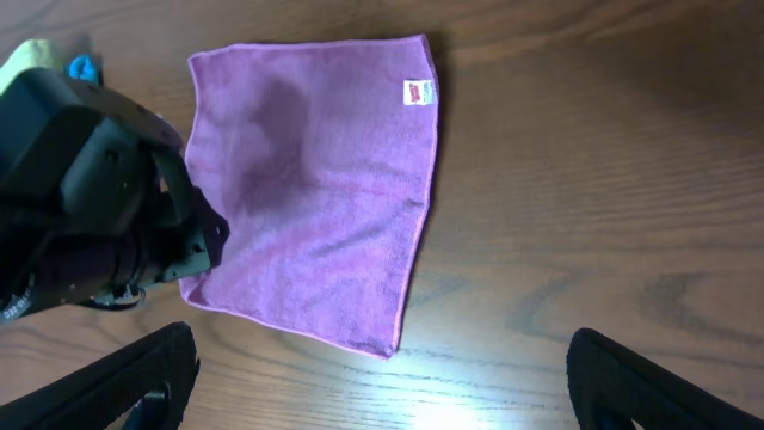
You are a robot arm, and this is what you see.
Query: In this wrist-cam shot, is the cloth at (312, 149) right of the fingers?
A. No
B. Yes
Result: A. No
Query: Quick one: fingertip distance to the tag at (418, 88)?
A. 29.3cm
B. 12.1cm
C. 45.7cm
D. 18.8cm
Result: A. 29.3cm
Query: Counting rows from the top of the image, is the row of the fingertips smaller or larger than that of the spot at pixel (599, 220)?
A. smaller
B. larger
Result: B. larger
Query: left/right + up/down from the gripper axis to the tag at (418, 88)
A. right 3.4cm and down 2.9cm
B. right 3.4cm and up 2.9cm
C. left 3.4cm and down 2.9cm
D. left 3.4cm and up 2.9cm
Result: B. right 3.4cm and up 2.9cm
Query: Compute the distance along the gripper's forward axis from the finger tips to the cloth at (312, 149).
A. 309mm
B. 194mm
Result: A. 309mm
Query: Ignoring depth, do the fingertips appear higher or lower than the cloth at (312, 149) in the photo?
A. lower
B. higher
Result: A. lower
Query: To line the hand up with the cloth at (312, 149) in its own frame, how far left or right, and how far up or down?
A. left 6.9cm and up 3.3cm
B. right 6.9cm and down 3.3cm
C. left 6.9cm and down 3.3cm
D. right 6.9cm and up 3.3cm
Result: C. left 6.9cm and down 3.3cm
